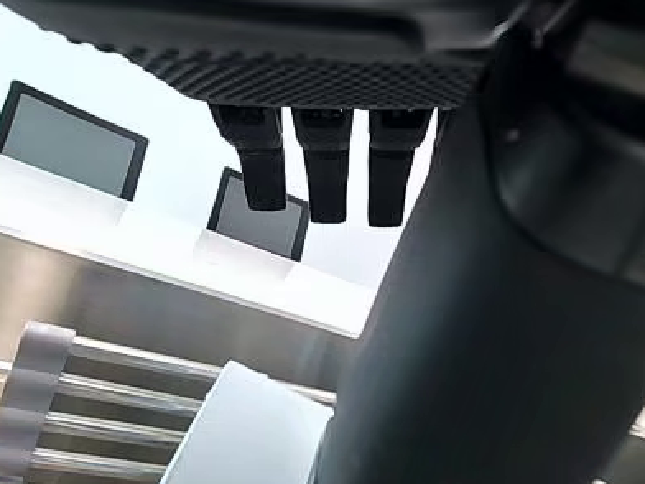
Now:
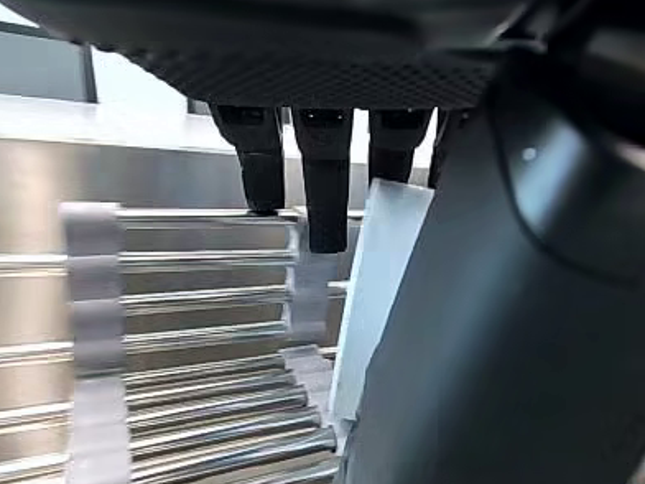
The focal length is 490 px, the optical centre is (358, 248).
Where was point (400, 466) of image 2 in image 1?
on the gripper
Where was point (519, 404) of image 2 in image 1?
on the gripper
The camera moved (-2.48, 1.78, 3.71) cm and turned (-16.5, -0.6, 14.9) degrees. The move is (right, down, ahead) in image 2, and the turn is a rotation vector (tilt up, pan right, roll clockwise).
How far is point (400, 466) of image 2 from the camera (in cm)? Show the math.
In image 1: it moves with the camera, so can't triangulate
Depth ≈ 6.0 cm
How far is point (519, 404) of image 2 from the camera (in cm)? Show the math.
In image 1: it moves with the camera, so can't triangulate
Depth ≈ 5.2 cm
